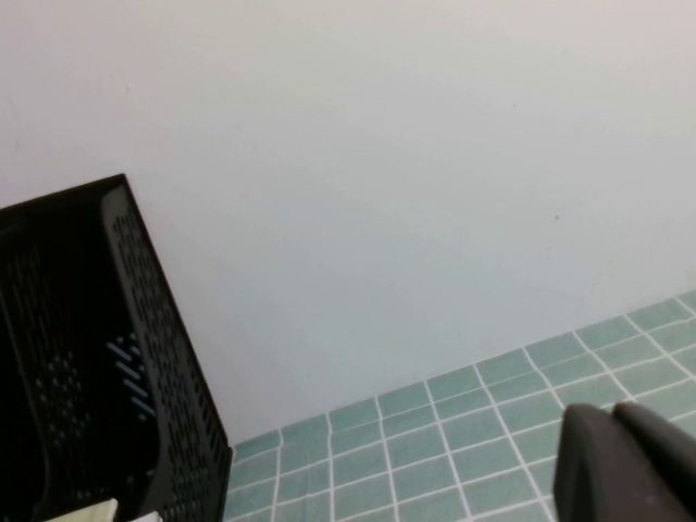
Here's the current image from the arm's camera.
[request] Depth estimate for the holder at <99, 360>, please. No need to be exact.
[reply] 462 mm.
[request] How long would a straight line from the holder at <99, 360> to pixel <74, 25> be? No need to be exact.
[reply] 220 mm.
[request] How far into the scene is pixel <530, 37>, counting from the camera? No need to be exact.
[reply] 421 mm.
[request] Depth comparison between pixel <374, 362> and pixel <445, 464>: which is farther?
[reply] Pixel <374, 362>.
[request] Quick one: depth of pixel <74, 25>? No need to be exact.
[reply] 399 mm.
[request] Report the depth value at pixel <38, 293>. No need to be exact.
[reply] 440 mm.
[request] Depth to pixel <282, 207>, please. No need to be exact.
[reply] 449 mm.
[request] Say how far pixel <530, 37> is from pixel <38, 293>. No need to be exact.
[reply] 361 mm.
